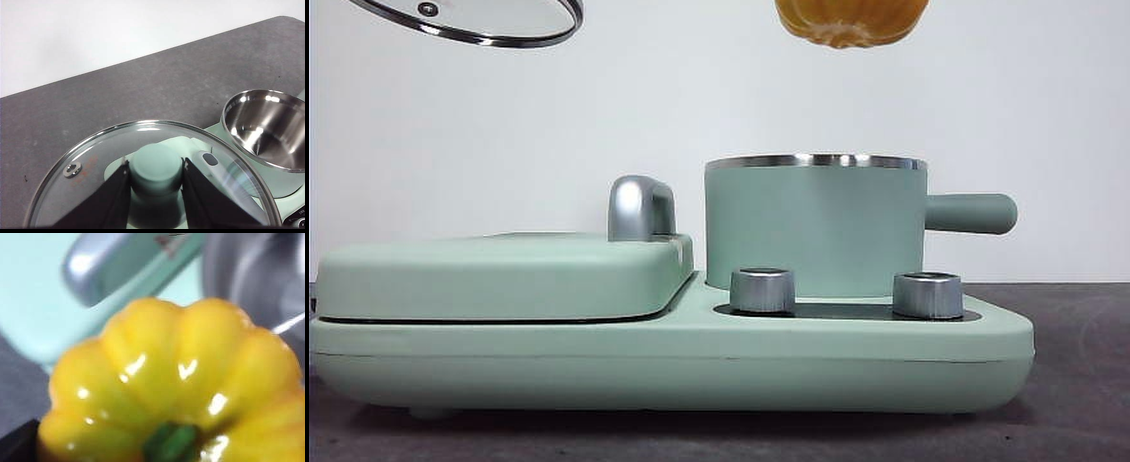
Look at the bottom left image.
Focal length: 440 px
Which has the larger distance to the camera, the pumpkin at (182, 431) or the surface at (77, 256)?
The surface at (77, 256) is farther.
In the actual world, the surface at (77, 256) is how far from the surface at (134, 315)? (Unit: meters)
Straight line: 0.164 m.
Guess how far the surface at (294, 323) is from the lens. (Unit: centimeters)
30.7 cm, roughly.
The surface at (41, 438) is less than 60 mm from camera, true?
no
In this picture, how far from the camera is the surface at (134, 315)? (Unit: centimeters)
It's roughly 10.8 cm from the lens.
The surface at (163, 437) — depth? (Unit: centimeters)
Somewhere near 10.1 cm.
